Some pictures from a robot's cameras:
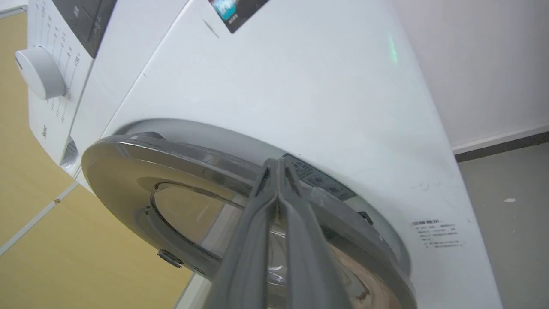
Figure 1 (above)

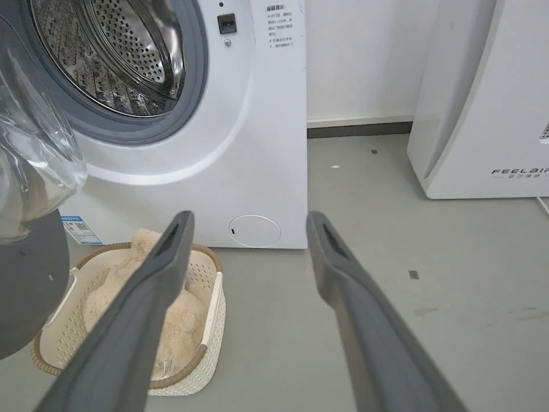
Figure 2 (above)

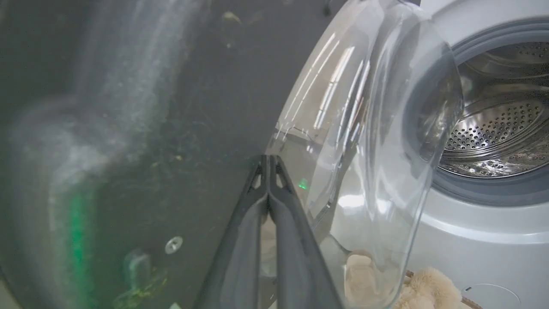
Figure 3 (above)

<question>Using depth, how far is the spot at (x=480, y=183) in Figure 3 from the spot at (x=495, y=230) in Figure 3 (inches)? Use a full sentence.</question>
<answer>In the real scene, the spot at (x=480, y=183) in Figure 3 and the spot at (x=495, y=230) in Figure 3 are separated by 4.2 in, point to point.</answer>
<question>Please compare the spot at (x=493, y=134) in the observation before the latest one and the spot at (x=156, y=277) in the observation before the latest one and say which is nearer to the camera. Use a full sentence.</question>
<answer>Of the spot at (x=493, y=134) in the observation before the latest one and the spot at (x=156, y=277) in the observation before the latest one, the shallower in depth is the spot at (x=156, y=277) in the observation before the latest one.</answer>
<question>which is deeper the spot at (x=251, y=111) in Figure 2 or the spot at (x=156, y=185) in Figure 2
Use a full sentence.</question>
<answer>Checking the spot at (x=251, y=111) in Figure 2 against the spot at (x=156, y=185) in Figure 2, the farther from the camera turns out to be the spot at (x=156, y=185) in Figure 2.</answer>
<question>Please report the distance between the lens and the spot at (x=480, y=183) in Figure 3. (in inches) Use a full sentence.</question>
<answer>Measured from the camera, the spot at (x=480, y=183) in Figure 3 is 16.4 in away.</answer>
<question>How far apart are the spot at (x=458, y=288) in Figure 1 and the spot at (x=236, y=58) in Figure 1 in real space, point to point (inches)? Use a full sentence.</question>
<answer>The segment joining the spot at (x=458, y=288) in Figure 1 and the spot at (x=236, y=58) in Figure 1 has a length of 12.8 in.</answer>
